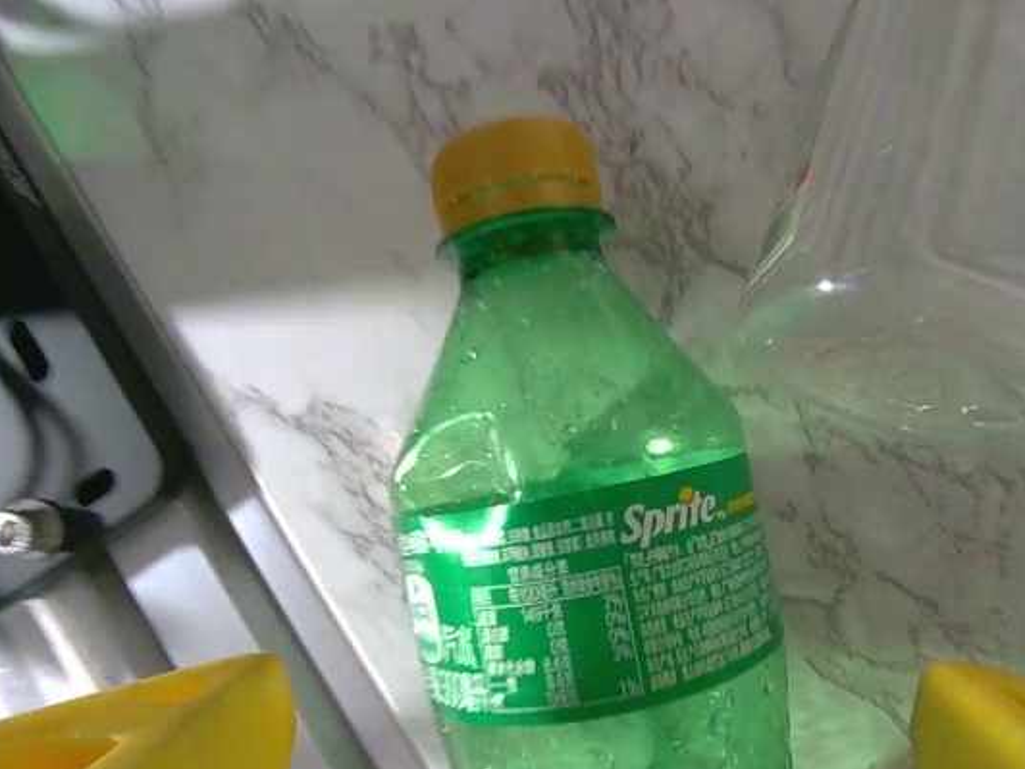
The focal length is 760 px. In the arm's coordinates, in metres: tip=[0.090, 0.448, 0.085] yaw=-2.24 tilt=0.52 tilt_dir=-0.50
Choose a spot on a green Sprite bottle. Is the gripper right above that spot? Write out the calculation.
Green Sprite bottle: pixel (580, 592)
Spot straight below the gripper: (611, 676)
Error right in the image ≈ -0.004 m
Error up in the image ≈ 0.010 m
Image right, in the arm's axes = (cos(yaw), sin(yaw)) = (cos(-2.24), sin(-2.24)) = (-0.620, -0.784)
Image up, in the arm's axes = (-sin(yaw), cos(yaw)) = (0.784, -0.620)
Move = error right × image right + error up × image up = -0.004 × (-0.620, -0.784) + 0.010 × (0.784, -0.620) = (0.010, -0.003) m
New position = tip + move = (0.090, 0.448) + (0.010, -0.003) = (0.100, 0.445) m
Length of the move = √(0.010² + (-0.003)²) = 0.010 m
Lined up (within 0.02 m)? 0.010 < 0.02, so yes
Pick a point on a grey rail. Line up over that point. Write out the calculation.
Grey rail: pixel (272, 586)
Spot straight below the gripper: (611, 676)
Error right in the image ≈ -0.084 m
Error up in the image ≈ 0.000 m
Image right, in the arm's axes = (cos(yaw), sin(yaw)) = (cos(-2.24), sin(-2.24)) = (-0.620, -0.784)
Image up, in the arm's axes = (-sin(yaw), cos(yaw)) = (0.784, -0.620)
Move = error right × image right + error up × image up = -0.084 × (-0.620, -0.784) + 0.000 × (0.784, -0.620) = (0.052, 0.066) m
New position = tip + move = (0.090, 0.448) + (0.052, 0.066) = (0.142, 0.514) m
Length of the move = √(0.052² + 0.066²) = 0.084 m
Already lined up (within 0.02 m)? 0.084 ≥ 0.02, so no
